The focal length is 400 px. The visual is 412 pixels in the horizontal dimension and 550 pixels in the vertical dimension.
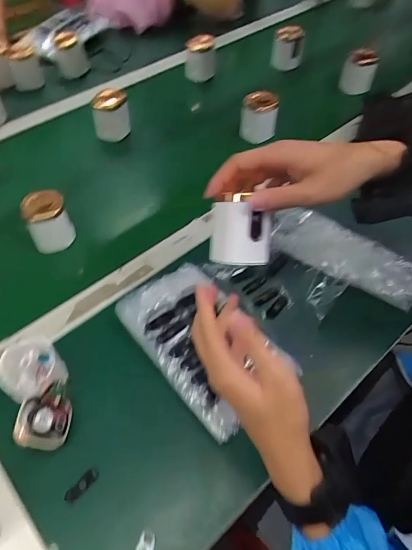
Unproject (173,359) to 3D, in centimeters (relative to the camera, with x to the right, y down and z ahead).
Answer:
(-3.8, 10.0, 47.9)

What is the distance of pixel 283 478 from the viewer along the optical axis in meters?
0.339

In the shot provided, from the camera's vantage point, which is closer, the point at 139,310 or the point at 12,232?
the point at 139,310

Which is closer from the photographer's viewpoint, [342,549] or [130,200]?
[342,549]

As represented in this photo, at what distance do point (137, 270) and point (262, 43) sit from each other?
30.02 inches

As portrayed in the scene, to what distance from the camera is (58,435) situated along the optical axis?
1.410 feet

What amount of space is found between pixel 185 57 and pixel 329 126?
1.413 feet

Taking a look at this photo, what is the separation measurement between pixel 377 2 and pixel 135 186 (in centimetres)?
83.5

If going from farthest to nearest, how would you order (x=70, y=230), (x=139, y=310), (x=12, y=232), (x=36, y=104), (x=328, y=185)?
(x=36, y=104) → (x=12, y=232) → (x=70, y=230) → (x=139, y=310) → (x=328, y=185)

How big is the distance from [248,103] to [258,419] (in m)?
0.592

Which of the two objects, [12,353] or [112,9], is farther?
[112,9]

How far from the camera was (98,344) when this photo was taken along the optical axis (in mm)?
570

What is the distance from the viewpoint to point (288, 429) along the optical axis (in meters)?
0.338

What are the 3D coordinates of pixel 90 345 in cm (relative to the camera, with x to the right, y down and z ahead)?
(-15.9, 9.7, 55.7)

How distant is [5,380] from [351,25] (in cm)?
113.4

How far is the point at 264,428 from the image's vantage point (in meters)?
0.347

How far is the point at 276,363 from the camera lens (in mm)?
356

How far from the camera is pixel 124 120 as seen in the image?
0.778 metres

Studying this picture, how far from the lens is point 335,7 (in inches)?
43.98

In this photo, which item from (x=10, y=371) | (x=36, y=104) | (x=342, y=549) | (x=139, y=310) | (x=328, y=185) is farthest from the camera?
(x=36, y=104)

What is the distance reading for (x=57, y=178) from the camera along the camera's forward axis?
2.541 feet

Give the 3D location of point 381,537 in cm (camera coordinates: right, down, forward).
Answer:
(14.8, 22.2, 34.2)

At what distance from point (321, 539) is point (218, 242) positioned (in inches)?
10.94
